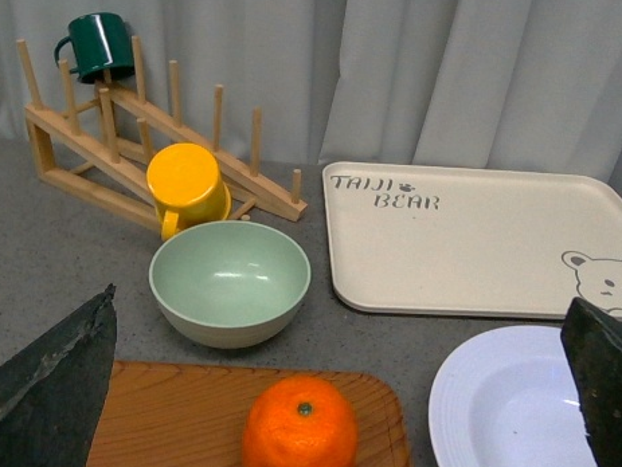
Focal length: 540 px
Question: Tell me how far into the scene the spot at pixel [395, 407] sits, measured from the camera. I need it in inches.
Answer: 16.4

Question: Which one is less deep in the scene, the spot at pixel [360, 278] or the spot at pixel [441, 180]?
Answer: spot at pixel [360, 278]

Question: What's the z-distance of the spot at pixel [445, 30] from the camera, in inches?
Answer: 25.3

Question: Tell me the distance from the viewpoint to the spot at pixel [292, 297]. I need it in inches.
Answer: 18.7

Question: What's the depth of the spot at pixel [128, 99] in this frame, in inches?
Answer: 26.0

Question: Give the depth of the spot at pixel [613, 185] relative to the camera. I need it in inches.
Answer: 30.5

Question: Distance of the spot at pixel [292, 297] relative to the spot at pixel [395, 407], in inches?
Answer: 4.9

